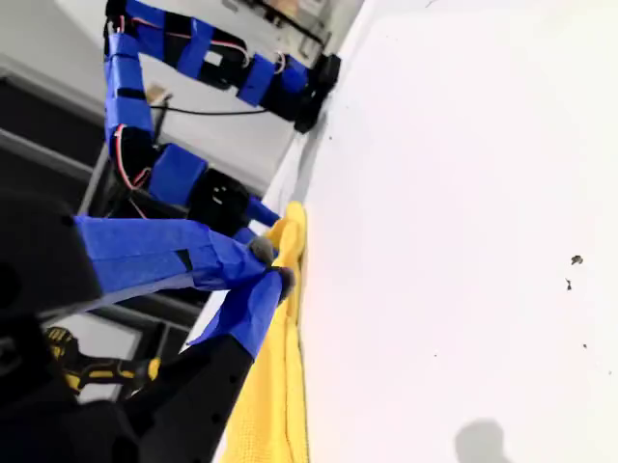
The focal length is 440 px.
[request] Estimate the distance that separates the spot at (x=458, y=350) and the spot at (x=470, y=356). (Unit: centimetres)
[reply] 0.7 centimetres
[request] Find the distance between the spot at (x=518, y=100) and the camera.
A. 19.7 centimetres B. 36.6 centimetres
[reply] A
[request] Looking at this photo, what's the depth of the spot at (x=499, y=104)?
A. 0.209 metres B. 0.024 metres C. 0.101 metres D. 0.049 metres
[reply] A
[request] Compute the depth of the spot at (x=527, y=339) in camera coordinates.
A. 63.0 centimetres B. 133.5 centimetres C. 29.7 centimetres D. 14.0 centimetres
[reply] D
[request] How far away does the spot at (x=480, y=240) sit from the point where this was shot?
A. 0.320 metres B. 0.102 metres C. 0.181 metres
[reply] C
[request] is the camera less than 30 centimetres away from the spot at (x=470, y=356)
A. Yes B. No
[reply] A
